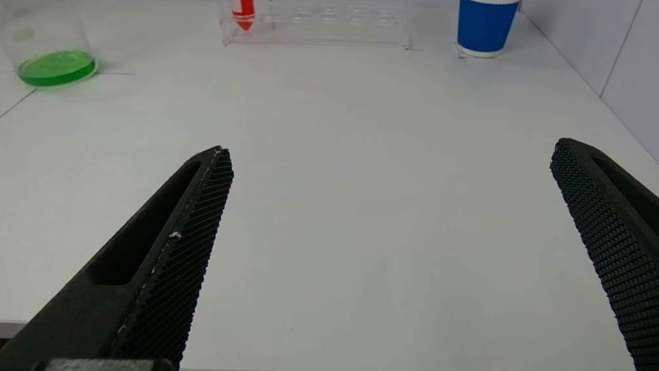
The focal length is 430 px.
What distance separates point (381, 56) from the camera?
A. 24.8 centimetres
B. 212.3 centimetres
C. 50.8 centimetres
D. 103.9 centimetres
C.
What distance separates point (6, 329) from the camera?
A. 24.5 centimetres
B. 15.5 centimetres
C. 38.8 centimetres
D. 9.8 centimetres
A.
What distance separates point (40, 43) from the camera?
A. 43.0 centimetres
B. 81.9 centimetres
A.
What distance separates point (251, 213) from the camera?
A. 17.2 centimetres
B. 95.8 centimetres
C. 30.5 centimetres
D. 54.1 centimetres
C.
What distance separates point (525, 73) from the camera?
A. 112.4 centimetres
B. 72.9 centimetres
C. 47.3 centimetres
C.
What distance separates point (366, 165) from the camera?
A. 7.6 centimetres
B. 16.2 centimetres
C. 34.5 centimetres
C.
